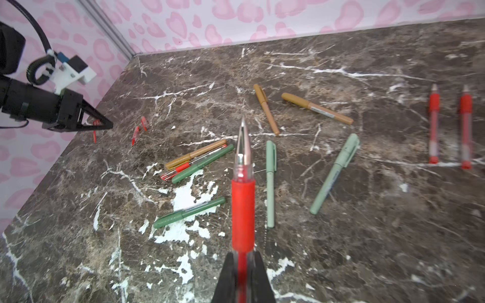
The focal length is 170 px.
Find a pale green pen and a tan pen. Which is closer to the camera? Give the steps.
Pale green pen: pixel (270, 145), depth ≈ 30.6 cm
Tan pen: pixel (288, 97), depth ≈ 34.3 cm
Comparison: 30.6 < 34.3
Closer: pale green pen
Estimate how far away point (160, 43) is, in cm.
63.8
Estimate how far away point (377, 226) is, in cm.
22.2
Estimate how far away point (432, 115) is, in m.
0.258
